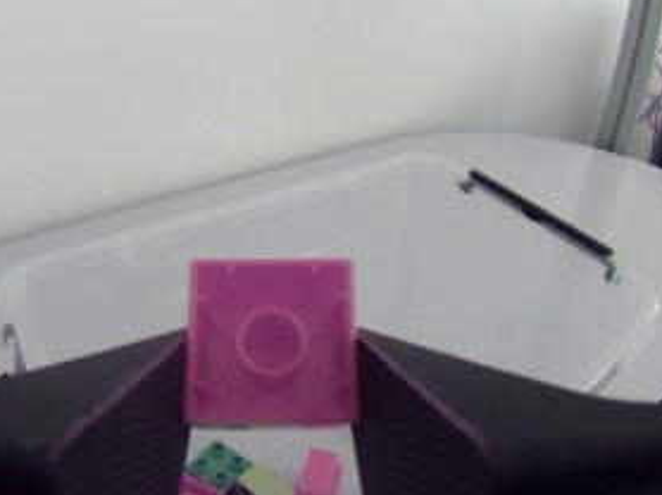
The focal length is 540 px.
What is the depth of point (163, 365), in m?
0.079
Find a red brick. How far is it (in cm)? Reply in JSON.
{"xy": [272, 339], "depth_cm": 9.8}
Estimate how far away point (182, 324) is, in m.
0.280
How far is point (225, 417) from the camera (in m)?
0.093
